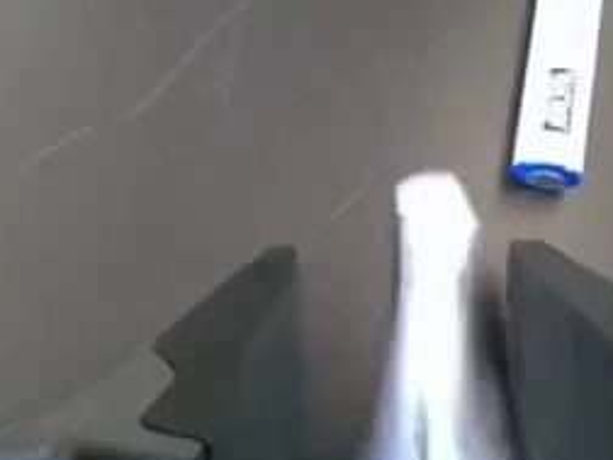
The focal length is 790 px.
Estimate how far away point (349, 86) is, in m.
0.132
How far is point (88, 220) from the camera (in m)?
0.124
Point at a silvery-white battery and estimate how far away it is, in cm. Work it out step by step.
Location: (560, 59)
Edge pixels: (530, 54), (595, 63)
Span in pixels = sqrt((595 - 530)^2 + (63 - 54)^2) = 66 px
True span: about 1.0 cm
Distance = focal length * true span / span in pixels = 790 * 1.0 / 66 = 12.0 cm
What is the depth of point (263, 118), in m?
0.130
